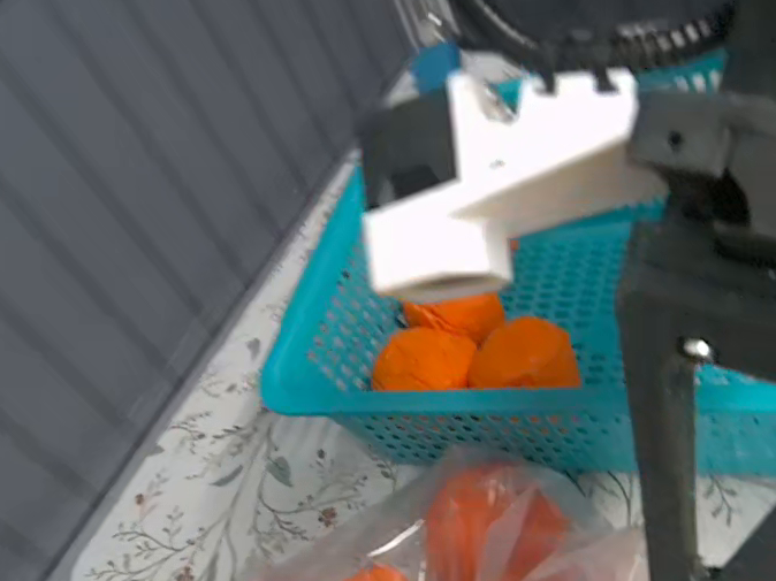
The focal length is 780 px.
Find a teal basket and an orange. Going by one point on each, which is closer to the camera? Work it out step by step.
Teal basket: at (465, 414), depth ≈ 37.4 cm
Orange: at (527, 357), depth ≈ 42.6 cm
Depths: 37.4 < 42.6
Answer: teal basket
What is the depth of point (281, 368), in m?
0.440
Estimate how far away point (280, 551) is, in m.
0.496
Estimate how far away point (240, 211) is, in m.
0.715
